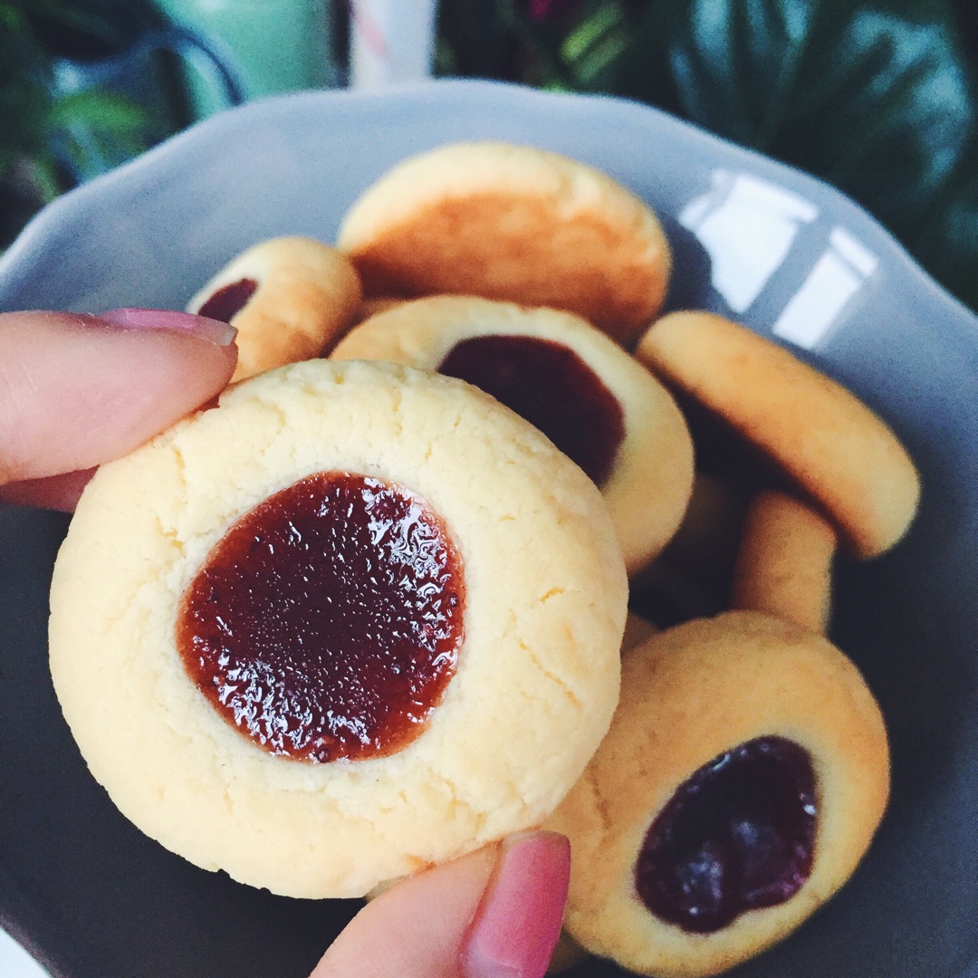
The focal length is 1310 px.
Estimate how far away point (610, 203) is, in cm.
15.1
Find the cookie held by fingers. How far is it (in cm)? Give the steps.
Position in the image: (340, 626)
Edges: (58, 685), (621, 571)
Size in pixels = √((621 - 58)² + (685 - 571)²) = 574 px
True size ≈ 5.0 cm
Distance from the camera = focal length · true size / size in pixels = 1310 · 5.0 / 574 = 11.4 cm
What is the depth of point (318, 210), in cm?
16.7
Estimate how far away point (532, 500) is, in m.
0.11
